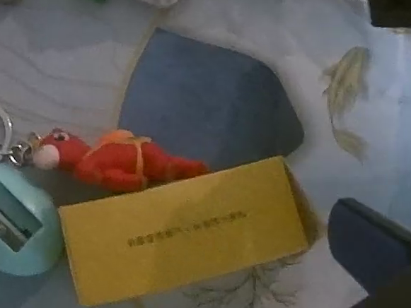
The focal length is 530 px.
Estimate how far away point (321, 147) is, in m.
0.182
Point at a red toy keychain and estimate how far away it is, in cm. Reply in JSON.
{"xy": [124, 160], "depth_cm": 15.4}
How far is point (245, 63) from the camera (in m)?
0.192
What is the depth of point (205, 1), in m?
0.202
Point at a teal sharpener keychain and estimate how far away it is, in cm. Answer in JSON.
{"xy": [14, 226], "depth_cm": 14.6}
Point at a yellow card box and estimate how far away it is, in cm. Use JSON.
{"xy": [184, 237], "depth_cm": 13.4}
